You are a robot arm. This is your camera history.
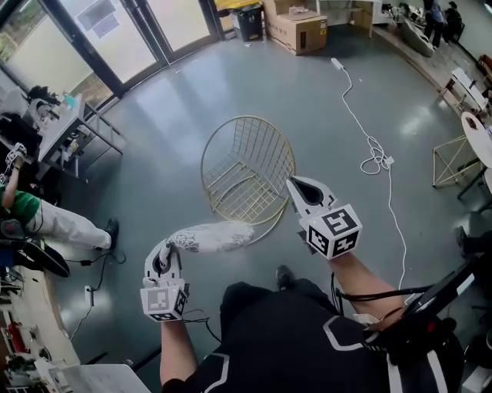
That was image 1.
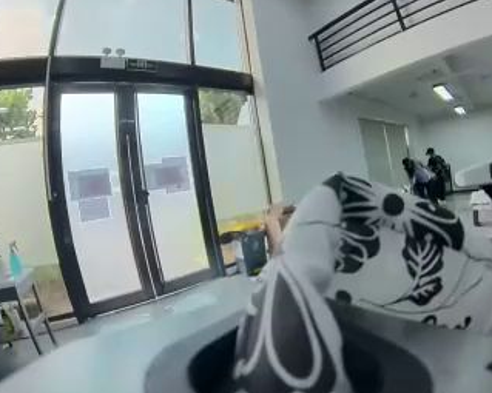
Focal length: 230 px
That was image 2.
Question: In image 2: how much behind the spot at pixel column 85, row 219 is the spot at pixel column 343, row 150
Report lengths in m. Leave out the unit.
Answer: 1.70

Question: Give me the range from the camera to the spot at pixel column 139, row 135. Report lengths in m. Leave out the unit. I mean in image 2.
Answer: 2.43

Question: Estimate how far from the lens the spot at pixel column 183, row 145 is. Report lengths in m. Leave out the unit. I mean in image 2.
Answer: 2.70

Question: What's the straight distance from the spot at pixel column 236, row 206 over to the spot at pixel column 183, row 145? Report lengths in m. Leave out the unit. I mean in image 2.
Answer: 0.99

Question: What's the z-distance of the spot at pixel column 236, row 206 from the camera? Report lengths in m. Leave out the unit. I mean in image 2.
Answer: 3.03

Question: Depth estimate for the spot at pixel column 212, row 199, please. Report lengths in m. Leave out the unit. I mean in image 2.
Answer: 2.82

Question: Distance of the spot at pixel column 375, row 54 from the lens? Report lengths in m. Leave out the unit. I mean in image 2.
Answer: 2.60

